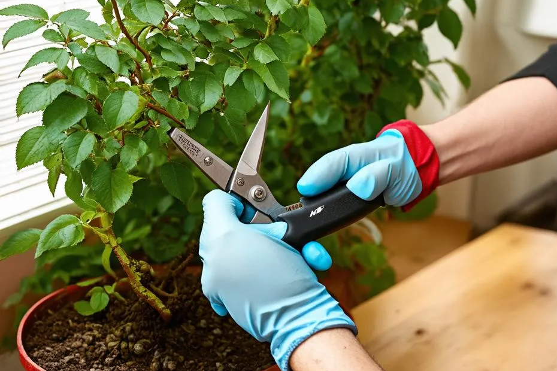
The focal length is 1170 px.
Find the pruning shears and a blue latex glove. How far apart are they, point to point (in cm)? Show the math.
Pruning shears: at (264, 201), depth ≈ 107.1 cm
Blue latex glove: at (262, 280), depth ≈ 101.5 cm
Gap across the image ≈ 6.8 cm
Depth gap = 107.1 - 101.5 = 5.6 cm
Straight-line distance = sqrt(gap across the image^2 + depth gap^2) = sqrt(6.8^2 + 5.6^2) = 8.8 cm
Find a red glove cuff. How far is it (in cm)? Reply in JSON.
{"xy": [418, 157], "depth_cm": 121.9}
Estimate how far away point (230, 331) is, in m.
1.17
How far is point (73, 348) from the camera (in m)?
1.10
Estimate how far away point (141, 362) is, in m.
1.09
